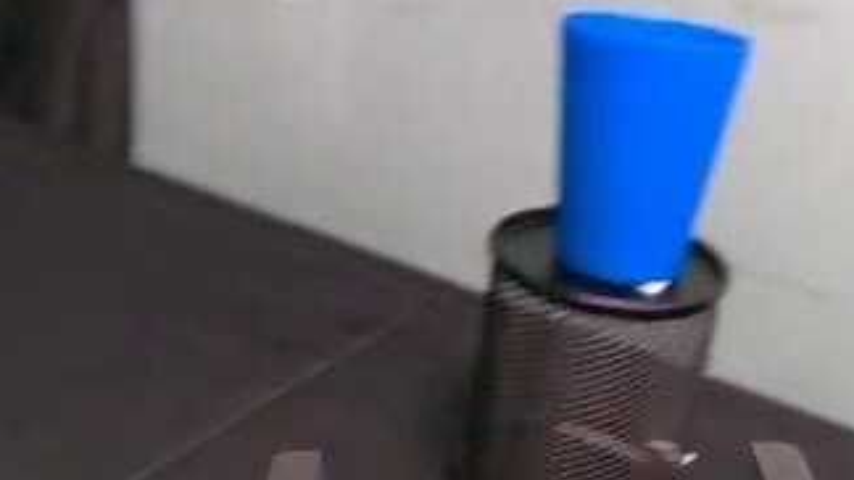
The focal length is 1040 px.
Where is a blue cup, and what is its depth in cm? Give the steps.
Pixel: (647, 80)
Edge pixels: (563, 142), (712, 161)
Apparent span = sqrt((712 - 563)^2 + (161 - 142)^2) = 150 px
True span ≈ 4.8 cm
Distance = focal length * true span / apparent span = 1040 * 4.8 / 150 = 33.3 cm
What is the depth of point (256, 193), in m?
1.03
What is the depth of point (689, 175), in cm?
33.4
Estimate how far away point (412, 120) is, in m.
0.91
